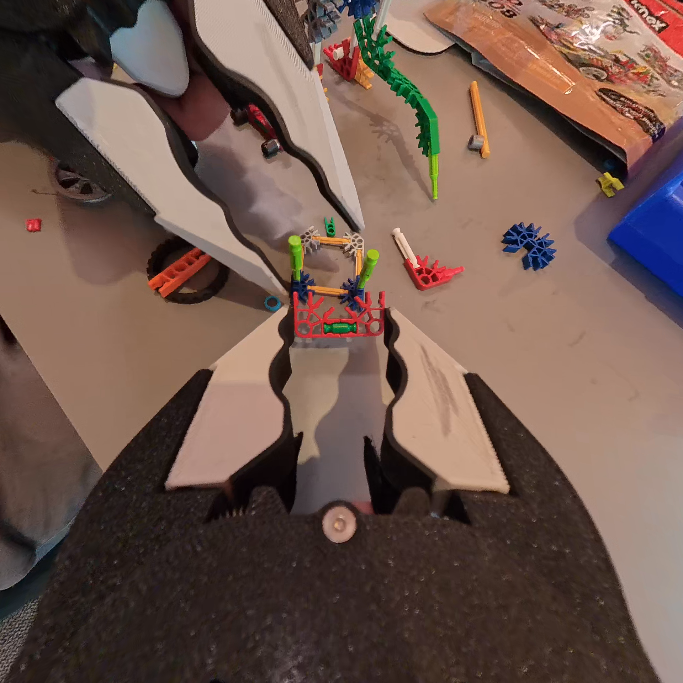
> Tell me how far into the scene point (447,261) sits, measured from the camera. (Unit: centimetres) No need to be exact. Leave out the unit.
20
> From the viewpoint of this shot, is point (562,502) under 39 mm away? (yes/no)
No.
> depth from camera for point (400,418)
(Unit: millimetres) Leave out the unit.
77
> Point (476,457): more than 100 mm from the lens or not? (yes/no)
No.
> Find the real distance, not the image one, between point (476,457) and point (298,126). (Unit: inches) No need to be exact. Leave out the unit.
5
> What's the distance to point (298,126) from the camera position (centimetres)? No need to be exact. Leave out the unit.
12
